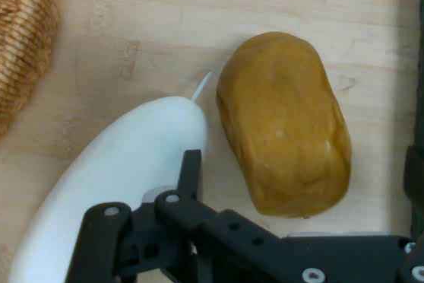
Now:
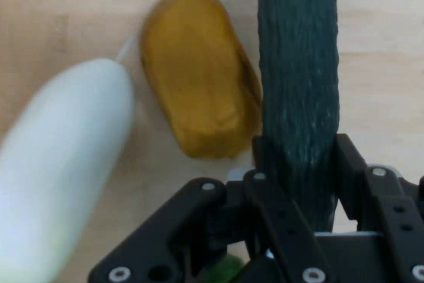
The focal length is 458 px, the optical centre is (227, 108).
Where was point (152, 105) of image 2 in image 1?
[219, 148]
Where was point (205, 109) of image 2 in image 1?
[291, 167]
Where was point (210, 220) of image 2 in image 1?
out of view
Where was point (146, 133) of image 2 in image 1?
[209, 178]
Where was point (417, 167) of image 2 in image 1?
out of view
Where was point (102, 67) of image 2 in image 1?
[179, 105]
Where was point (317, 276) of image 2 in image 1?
on the gripper
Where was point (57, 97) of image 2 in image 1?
[130, 135]
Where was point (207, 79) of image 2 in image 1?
[296, 133]
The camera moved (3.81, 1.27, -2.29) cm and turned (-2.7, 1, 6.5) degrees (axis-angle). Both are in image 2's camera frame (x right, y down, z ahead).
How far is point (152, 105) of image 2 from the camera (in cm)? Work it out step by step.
Same point in image 1: (219, 148)
Lens distortion: small
Corrected for the turn = (219, 148) rotated by (2.7, -1, -6.5) degrees = (214, 127)
Shift in x = 214 - 152 = 62 px
Pixels from centre = 214 - 227 = -13 px
Depth = (focal length · move right - pixels from centre · move ahead) / shift = (458 · 3.81 - (-13) · (-2.29)) / 62 = (1744.98 - 29.77) / 62 = 1715.21 / 62 = 27.7 cm
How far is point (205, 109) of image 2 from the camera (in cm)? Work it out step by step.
Same point in image 1: (291, 167)
Lens distortion: small
Corrected for the turn = (291, 167) rotated by (2.7, -1, -6.5) degrees = (288, 138)
Shift in x = 288 - 205 = 83 px
Pixels from centre = 288 - 227 = 61 px
Depth = (focal length · move right - pixels from centre · move ahead) / shift = (458 · 3.81 - 61 · (-2.29)) / 83 = (1744.98 - (-139.69)) / 83 = 1884.67 / 83 = 22.7 cm
